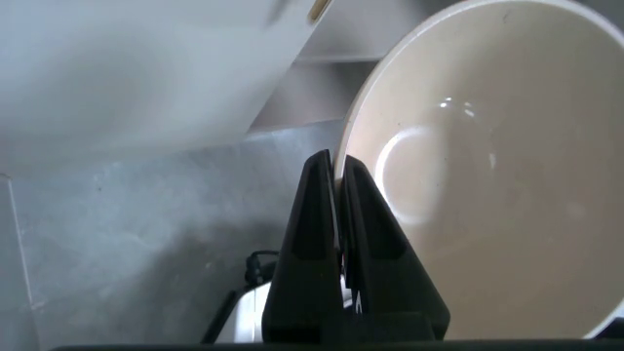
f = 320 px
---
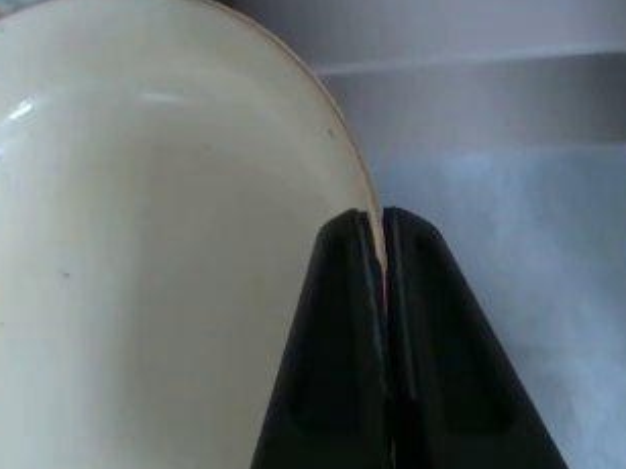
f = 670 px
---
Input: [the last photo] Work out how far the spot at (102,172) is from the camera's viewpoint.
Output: It's roughly 17.1 centimeters from the lens.
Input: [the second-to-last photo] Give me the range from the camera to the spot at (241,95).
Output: Roughly 46.1 centimeters from the viewpoint.
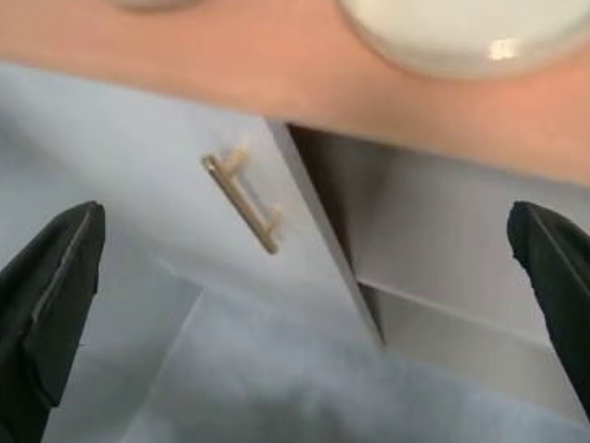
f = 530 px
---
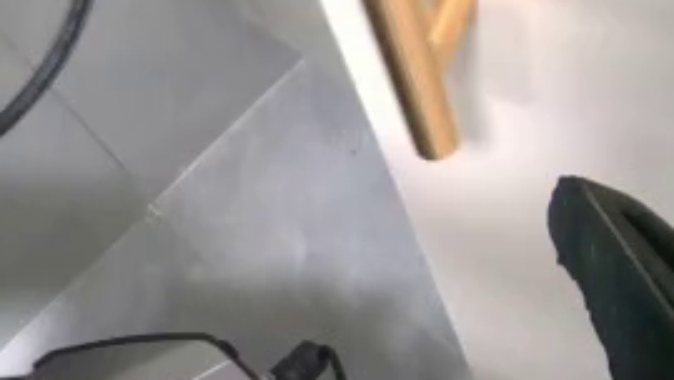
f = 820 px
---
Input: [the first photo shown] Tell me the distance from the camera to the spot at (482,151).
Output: Its depth is about 17.0 centimeters.
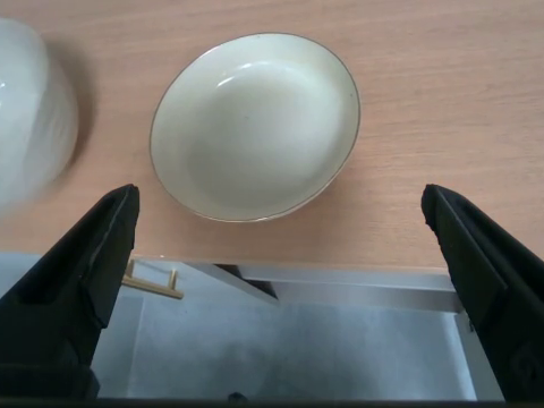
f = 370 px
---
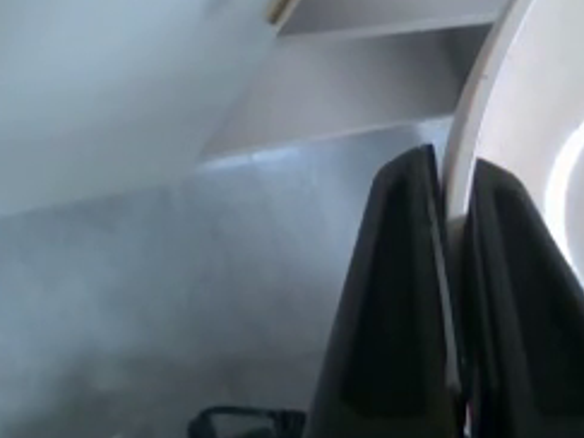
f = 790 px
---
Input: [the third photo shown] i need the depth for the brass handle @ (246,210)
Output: 42.6 centimeters, roughly.
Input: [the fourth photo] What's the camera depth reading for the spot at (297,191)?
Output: Somewhere near 89.2 centimeters.
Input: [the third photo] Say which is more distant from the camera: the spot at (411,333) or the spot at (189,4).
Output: I think the spot at (411,333).
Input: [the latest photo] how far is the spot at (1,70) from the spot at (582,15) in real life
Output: Approximately 38.0 centimeters.
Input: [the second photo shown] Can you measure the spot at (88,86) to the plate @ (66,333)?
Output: 6.2 centimeters or so.
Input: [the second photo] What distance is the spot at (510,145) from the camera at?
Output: About 75.8 centimeters from the camera.
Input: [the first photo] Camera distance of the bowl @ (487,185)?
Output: 17.1 centimeters or so.
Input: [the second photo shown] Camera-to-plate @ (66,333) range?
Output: It's roughly 16.9 centimeters from the lens.
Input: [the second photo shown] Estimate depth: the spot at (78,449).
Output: Maybe 16.3 centimeters.
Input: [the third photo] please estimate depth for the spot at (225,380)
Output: 102.5 centimeters.
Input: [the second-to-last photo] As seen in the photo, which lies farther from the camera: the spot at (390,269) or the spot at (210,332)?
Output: The more distant is the spot at (210,332).
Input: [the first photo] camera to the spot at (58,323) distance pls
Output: About 58.6 centimeters from the camera.
